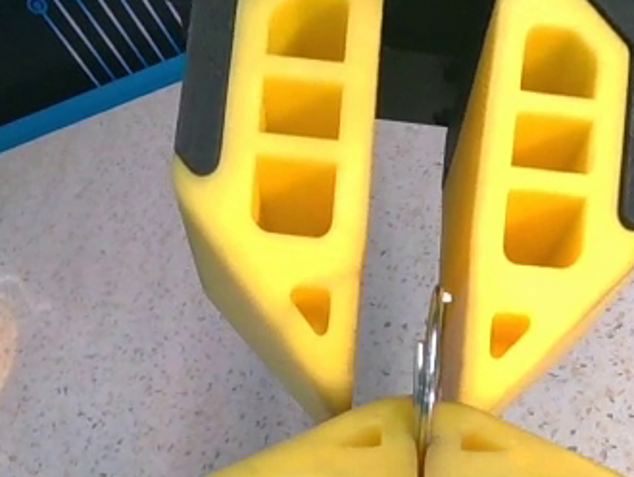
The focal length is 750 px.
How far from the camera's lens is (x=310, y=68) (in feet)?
0.324

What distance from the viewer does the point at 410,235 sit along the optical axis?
0.424 m

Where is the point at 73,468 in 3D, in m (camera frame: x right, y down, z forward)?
(-0.126, 0.120, 0.423)

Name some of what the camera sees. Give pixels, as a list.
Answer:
- thin silvery split ring [429,356]

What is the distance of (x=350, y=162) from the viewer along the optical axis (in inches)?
3.82

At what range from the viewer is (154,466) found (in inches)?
15.69

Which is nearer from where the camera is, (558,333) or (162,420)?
(558,333)

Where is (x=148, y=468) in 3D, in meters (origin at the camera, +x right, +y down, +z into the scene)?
(-0.083, 0.114, 0.399)

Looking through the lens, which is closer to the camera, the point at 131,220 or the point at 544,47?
the point at 544,47

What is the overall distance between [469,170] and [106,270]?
456 mm

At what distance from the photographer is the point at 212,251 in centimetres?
9.8

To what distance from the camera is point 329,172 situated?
0.098m

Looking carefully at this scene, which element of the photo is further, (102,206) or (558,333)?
(102,206)

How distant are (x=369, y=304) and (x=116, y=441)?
15.2 cm

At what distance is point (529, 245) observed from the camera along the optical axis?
0.104 meters

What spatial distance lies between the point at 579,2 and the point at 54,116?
72.8 cm

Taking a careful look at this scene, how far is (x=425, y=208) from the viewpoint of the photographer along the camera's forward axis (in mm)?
433
